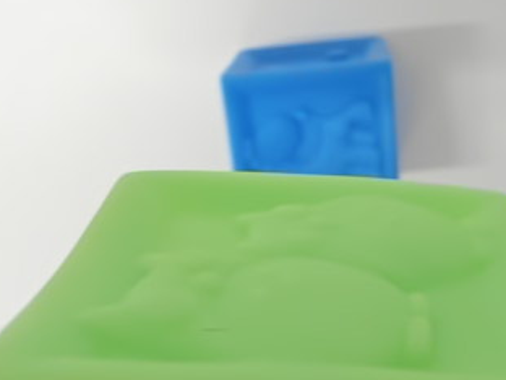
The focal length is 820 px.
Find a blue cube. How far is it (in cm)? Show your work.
Pixel: (310, 111)
Edges: (227, 117), (393, 106)
Size in pixels = √((393 - 227)² + (117 - 106)²) = 166 px
Real size ≈ 5.2 cm
Depth = focal length × real size / size in pixels = 820 × 5.2 / 166 = 25.7 cm
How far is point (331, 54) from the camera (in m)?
0.28
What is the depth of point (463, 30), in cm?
30.2
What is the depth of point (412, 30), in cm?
30.2
